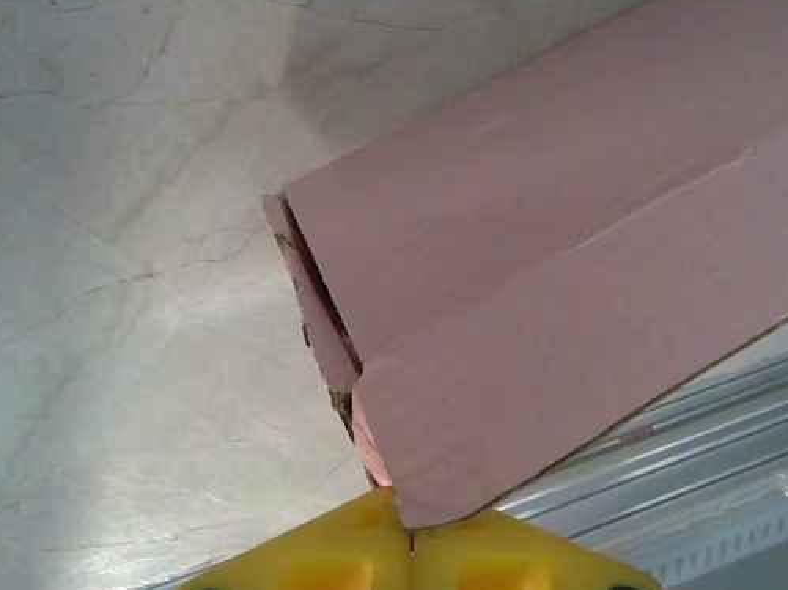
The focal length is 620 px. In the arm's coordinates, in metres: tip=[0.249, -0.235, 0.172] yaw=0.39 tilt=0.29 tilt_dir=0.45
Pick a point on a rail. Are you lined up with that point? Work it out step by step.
Rail: at (732, 435)
Going straight down, the gripper lands at: (288, 212)
Gap right in the picture ≈ 0.241 m
Gap up in the picture ≈ -0.158 m
Picture right, in the arm's axes = (cos(yaw), sin(yaw)) = (cos(0.39), sin(0.39)) = (0.925, 0.380)
Picture up, in the arm's axes = (-sin(yaw), cos(yaw)) = (-0.380, 0.925)
Move = gap right · picture right + gap up · picture up = 0.241 · (0.925, 0.380) + (-0.158) · (-0.380, 0.925) = (0.283, -0.055) m
Target = tip + move = (0.249, -0.235) + (0.283, -0.055) = (0.532, -0.290) m
Distance to move = √(0.283² + (-0.055)²) = 0.288 m
Lined up (within 0.02 m)? 0.288 ≥ 0.02, so no
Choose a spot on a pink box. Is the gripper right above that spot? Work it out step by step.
Pink box: at (590, 269)
Going straight down, the gripper lands at: (288, 212)
Gap right in the picture ≈ 0.034 m
Gap up in the picture ≈ 0.031 m (as if seen from straight overhead; perspective puts the point's pixel below the landing spot)
Picture right, in the arm's axes = (cos(yaw), sin(yaw)) = (cos(0.39), sin(0.39)) = (0.925, 0.380)
Picture up, in the arm's axes = (-sin(yaw), cos(yaw)) = (-0.380, 0.925)
Move = gap right · picture right + gap up · picture up = 0.034 · (0.925, 0.380) + 0.031 · (-0.380, 0.925) = (0.020, 0.042) m
Target = tip + move = (0.249, -0.235) + (0.020, 0.042) = (0.269, -0.193) m
Distance to move = √(0.020² + 0.042²) = 0.047 m
Lined up (within 0.02 m)? 0.047 ≥ 0.02, so no
